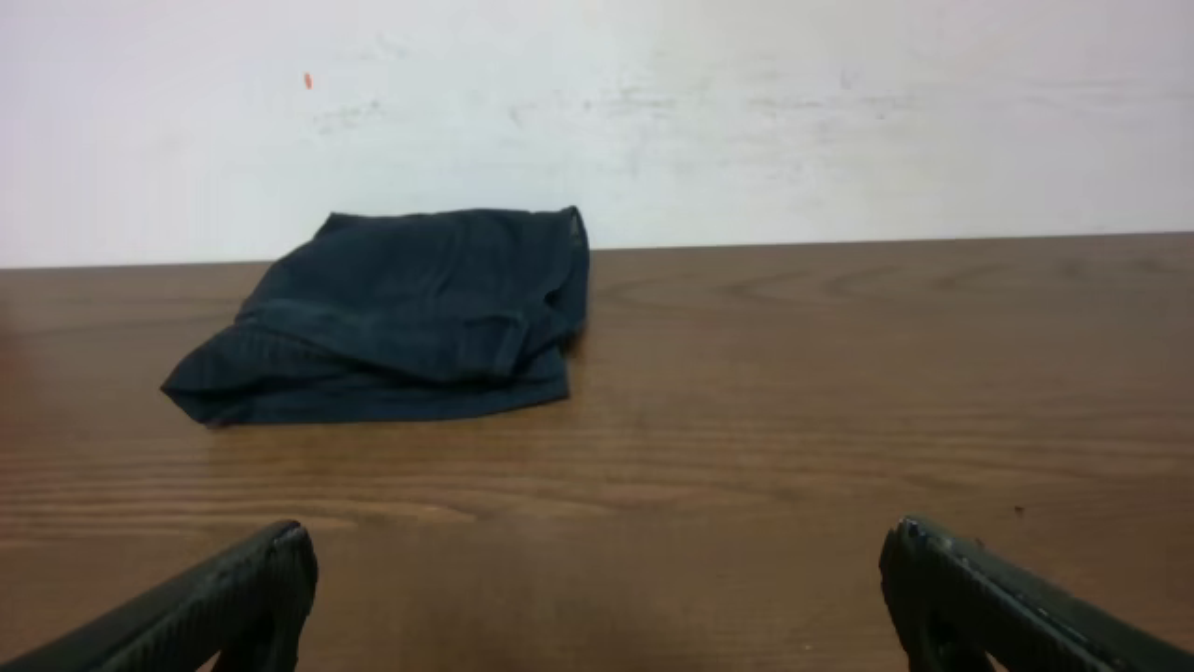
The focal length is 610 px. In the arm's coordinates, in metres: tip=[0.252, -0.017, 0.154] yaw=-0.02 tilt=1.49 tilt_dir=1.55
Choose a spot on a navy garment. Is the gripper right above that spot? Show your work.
Navy garment: at (407, 323)
Going straight down, the gripper lands: below the picture
Gap right in the picture ≈ -0.121 m
Gap up in the picture ≈ 0.268 m
Picture right, in the arm's axes = (cos(yaw), sin(yaw)) = (cos(-0.02), sin(-0.02)) = (1.000, -0.020)
Picture up, in the arm's axes = (-sin(yaw), cos(yaw)) = (0.020, 1.000)
Move = gap right * picture right + gap up * picture up = -0.121 * (1.000, -0.020) + 0.268 * (0.020, 1.000) = (-0.116, 0.270) m
Target = tip + move = (0.252, -0.017) + (-0.116, 0.270) = (0.136, 0.253) m
Distance to move = sqrt((-0.116)^2 + 0.270^2) = 0.294 m
Lined up (within 0.02 m)? 0.294 >= 0.02, so no
